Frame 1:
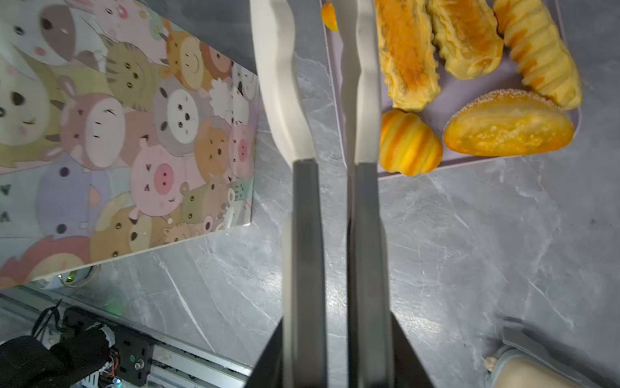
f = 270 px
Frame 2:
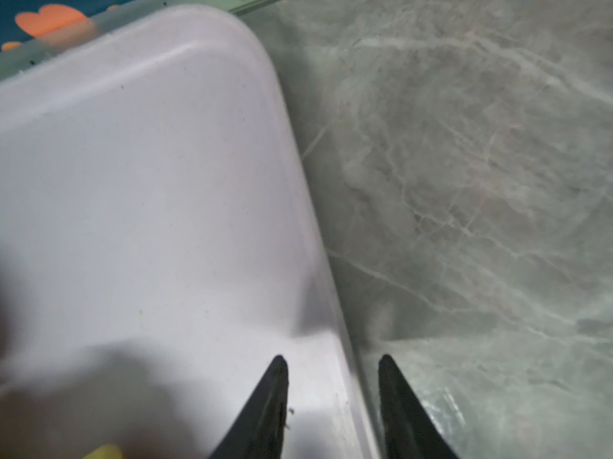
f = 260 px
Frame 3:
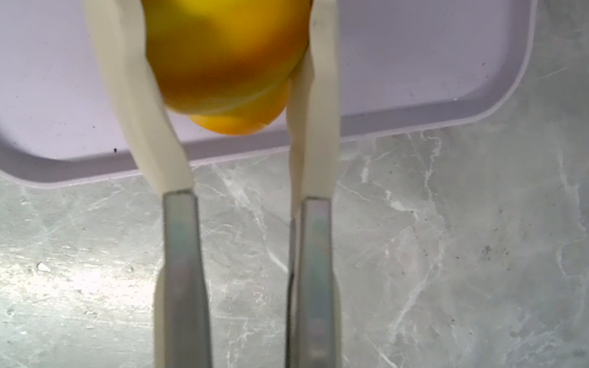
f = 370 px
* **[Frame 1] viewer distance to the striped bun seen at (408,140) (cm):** 29
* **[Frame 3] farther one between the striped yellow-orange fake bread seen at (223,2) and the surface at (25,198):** surface at (25,198)
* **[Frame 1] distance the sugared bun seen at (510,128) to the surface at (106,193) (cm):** 35
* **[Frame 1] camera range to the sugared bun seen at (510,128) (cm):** 25
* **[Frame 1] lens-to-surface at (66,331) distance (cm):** 55
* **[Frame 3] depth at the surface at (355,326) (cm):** 23
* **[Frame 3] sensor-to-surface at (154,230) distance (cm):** 18
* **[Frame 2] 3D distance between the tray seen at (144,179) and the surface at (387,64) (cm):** 11
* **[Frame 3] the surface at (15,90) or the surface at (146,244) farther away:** surface at (146,244)
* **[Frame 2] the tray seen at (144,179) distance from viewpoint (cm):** 12
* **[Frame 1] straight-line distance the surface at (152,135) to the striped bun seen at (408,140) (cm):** 25
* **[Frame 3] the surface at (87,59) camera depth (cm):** 16
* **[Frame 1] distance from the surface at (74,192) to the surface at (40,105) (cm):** 5
